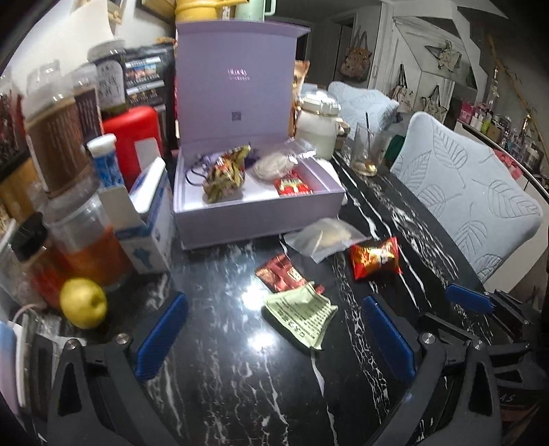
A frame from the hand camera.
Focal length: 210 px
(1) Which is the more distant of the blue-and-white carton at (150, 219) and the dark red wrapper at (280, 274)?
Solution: the dark red wrapper
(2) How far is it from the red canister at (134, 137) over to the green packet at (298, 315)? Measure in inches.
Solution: 11.2 in
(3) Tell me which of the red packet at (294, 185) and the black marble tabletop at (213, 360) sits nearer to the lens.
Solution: the black marble tabletop
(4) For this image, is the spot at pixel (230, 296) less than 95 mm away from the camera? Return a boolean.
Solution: false
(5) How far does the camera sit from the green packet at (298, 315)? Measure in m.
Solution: 0.187 m
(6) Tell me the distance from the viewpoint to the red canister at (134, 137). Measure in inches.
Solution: 8.1 in
